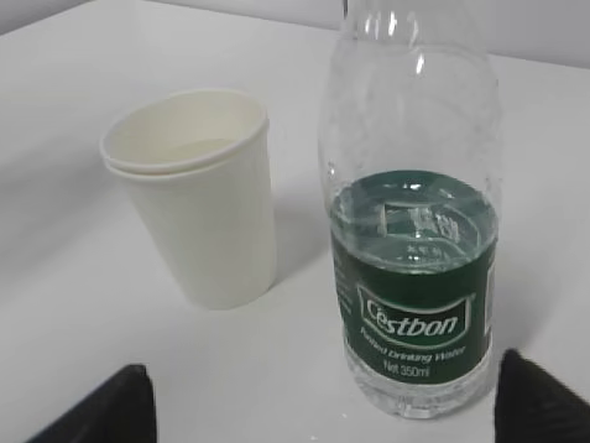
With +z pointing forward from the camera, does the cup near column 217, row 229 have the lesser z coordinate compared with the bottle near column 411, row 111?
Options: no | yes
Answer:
yes
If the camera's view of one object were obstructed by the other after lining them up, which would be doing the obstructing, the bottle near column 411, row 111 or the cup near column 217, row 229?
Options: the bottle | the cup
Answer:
the cup
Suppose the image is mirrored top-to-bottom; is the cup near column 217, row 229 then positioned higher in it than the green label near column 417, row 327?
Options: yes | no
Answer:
no
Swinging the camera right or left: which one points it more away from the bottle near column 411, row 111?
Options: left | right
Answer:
left
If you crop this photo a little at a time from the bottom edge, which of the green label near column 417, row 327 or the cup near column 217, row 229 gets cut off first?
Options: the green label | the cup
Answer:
the green label
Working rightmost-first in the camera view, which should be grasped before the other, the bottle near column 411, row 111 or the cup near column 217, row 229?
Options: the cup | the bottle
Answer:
the bottle
